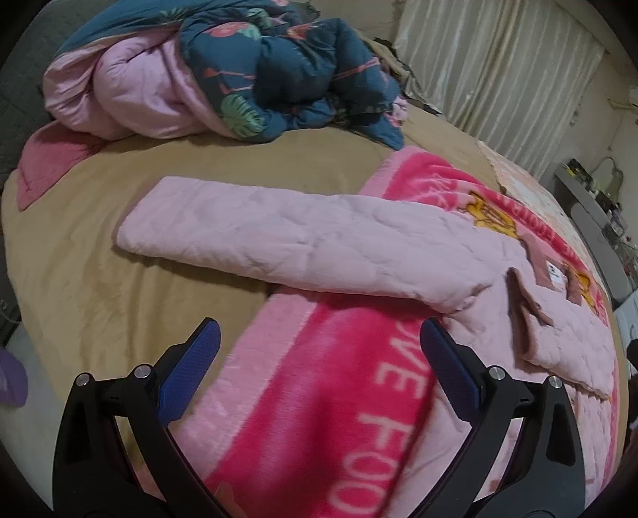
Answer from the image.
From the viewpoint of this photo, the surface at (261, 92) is 48 centimeters away.
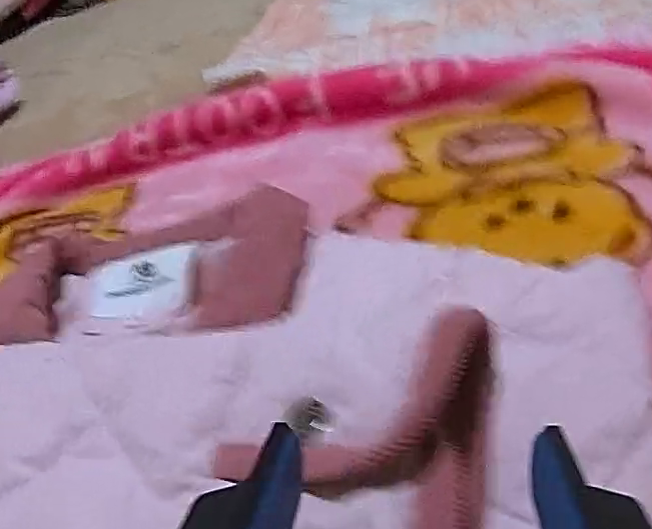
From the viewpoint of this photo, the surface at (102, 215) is 53 centimeters away.
